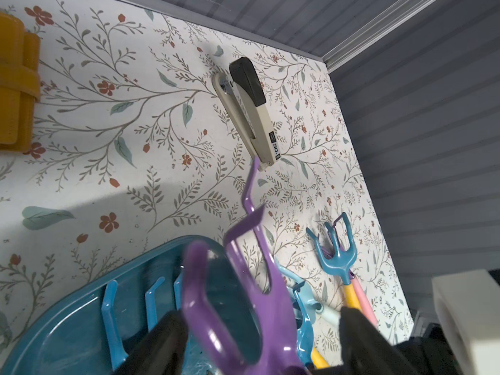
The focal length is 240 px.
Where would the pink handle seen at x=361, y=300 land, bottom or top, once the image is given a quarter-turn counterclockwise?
top

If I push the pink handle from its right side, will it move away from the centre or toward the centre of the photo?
toward the centre

